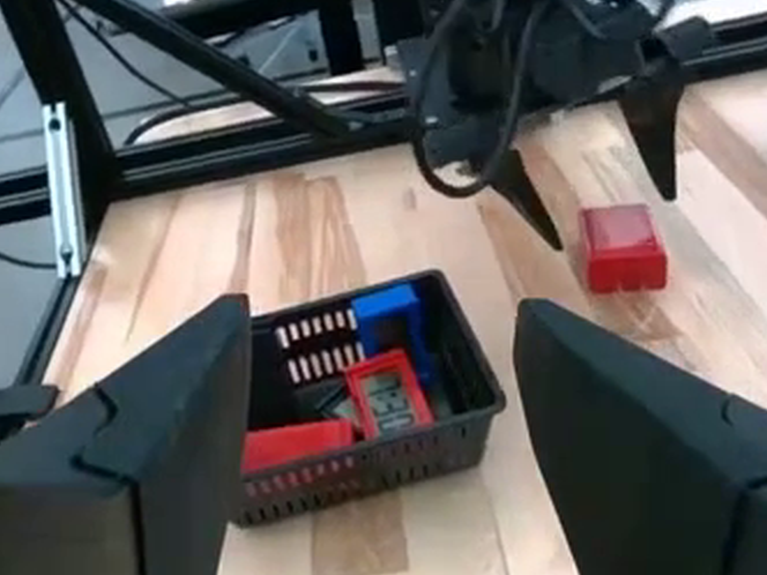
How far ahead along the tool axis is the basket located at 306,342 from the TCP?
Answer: 28.5cm
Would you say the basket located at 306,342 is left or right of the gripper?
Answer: left
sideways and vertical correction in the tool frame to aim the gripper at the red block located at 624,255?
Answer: right: 17.6cm, then down: 13.3cm
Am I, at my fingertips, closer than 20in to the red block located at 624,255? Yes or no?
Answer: yes
